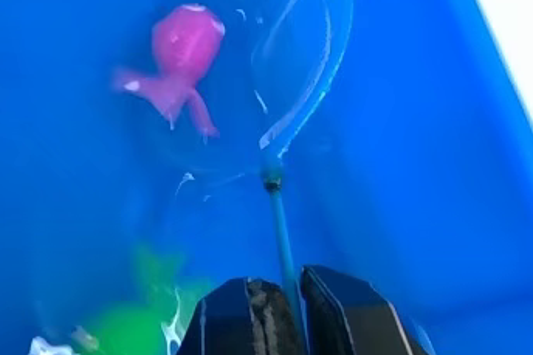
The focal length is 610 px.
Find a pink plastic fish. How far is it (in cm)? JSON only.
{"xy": [186, 39], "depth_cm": 16.4}
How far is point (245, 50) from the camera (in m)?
0.175
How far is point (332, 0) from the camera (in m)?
0.160
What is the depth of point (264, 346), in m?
0.071
